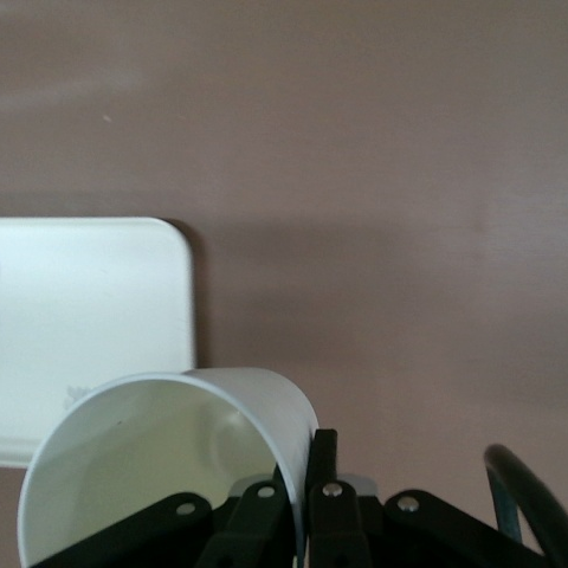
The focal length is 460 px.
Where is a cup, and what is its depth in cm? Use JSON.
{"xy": [149, 437], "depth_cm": 17.4}
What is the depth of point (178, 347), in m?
0.378
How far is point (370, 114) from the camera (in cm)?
34.4
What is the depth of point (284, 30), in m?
0.345
